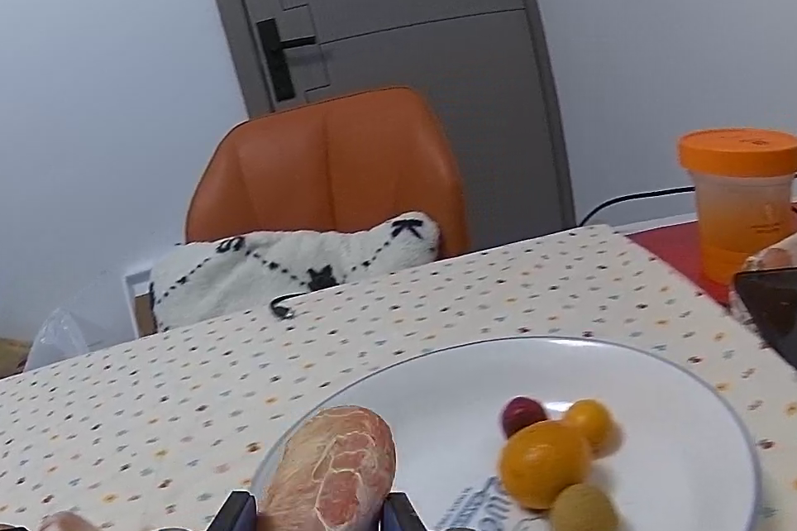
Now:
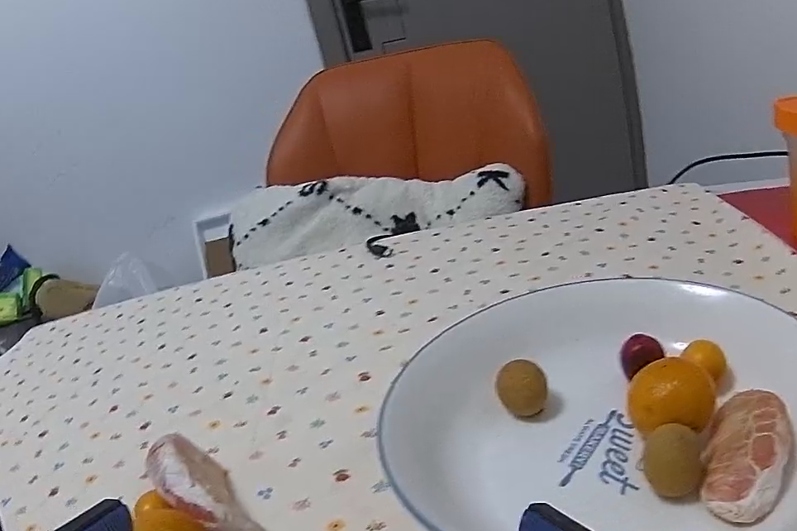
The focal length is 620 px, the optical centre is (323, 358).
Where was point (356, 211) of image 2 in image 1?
[273, 266]
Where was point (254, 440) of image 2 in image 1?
[145, 514]
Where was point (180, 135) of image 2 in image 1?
[108, 189]
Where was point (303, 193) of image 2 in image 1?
[220, 249]
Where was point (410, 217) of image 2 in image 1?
[326, 270]
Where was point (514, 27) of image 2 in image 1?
[437, 69]
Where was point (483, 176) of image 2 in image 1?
[397, 226]
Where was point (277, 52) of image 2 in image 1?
[202, 103]
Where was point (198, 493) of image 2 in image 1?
out of view
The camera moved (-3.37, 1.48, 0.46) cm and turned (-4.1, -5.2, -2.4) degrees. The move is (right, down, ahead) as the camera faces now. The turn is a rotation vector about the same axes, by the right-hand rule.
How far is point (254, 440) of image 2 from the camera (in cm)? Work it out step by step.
Match in image 1: (145, 514)
Lens distortion: too large to triangulate
Depth by eye ≈ 33.3 cm
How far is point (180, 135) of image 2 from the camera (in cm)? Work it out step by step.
Match in image 1: (108, 189)
Lens distortion: too large to triangulate
Depth by eye ≈ 169.2 cm
